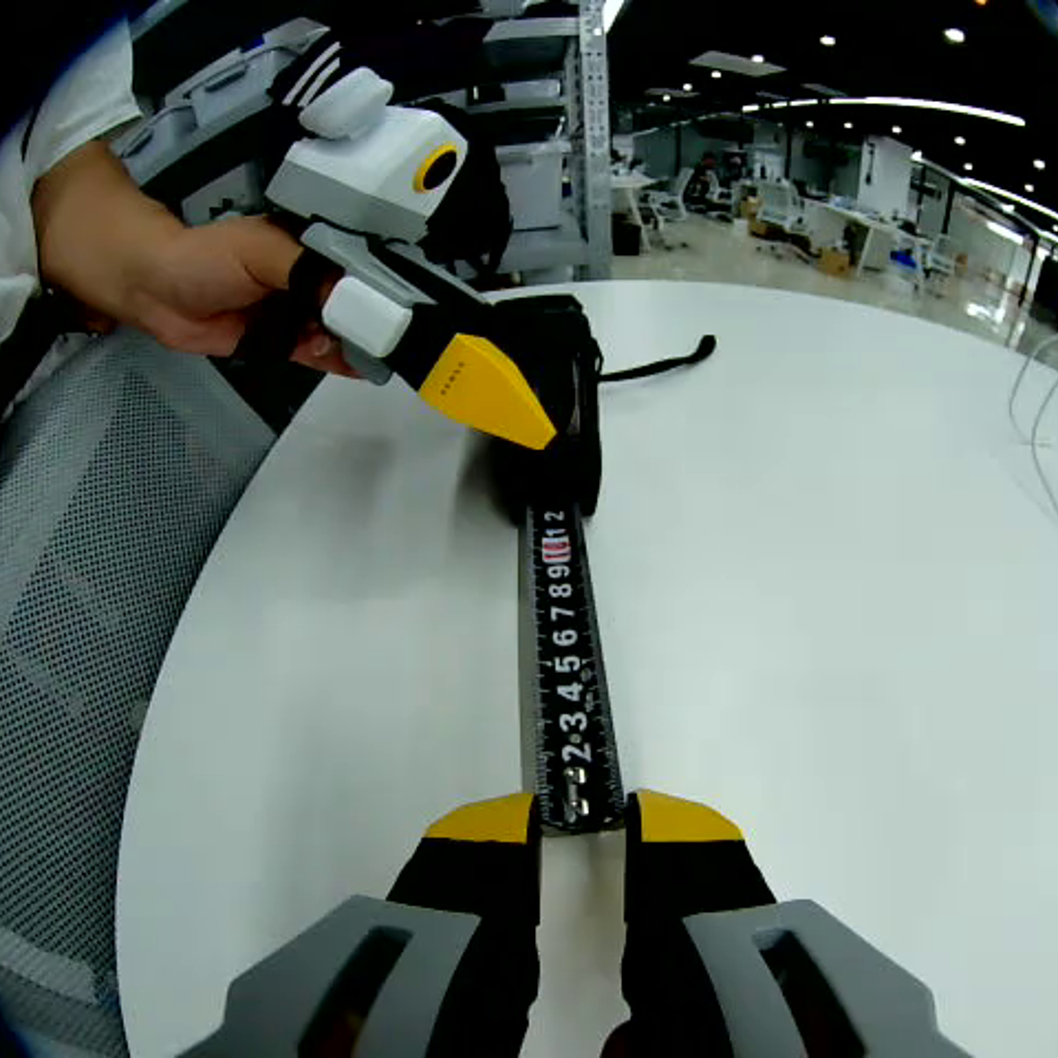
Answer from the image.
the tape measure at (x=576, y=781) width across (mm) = 22
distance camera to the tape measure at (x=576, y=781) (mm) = 112
